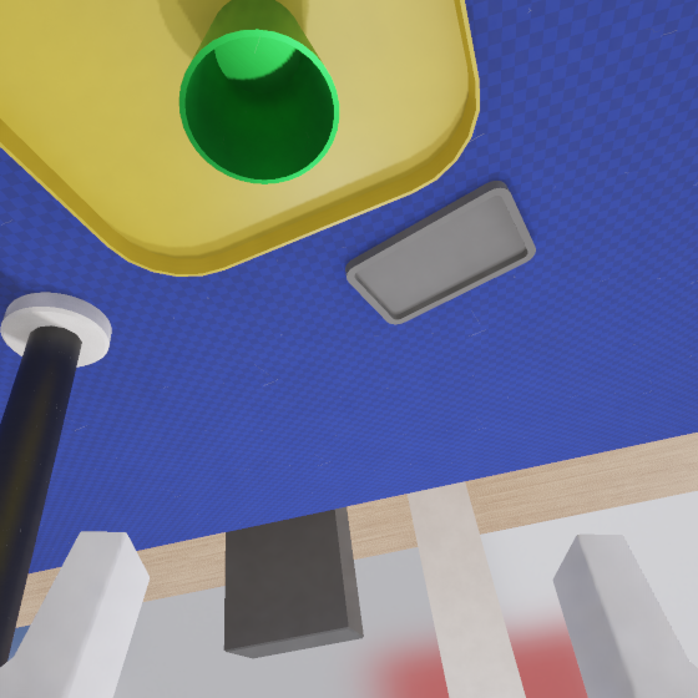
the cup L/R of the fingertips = left
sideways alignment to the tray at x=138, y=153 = 15 centimeters to the left
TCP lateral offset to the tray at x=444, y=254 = 9 centimeters to the right
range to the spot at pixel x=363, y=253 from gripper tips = 38 centimeters
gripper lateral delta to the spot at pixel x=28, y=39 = 19 centimeters to the left
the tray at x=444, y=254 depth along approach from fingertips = 37 centimeters
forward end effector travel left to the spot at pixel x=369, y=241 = 36 centimeters
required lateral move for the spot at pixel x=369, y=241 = right
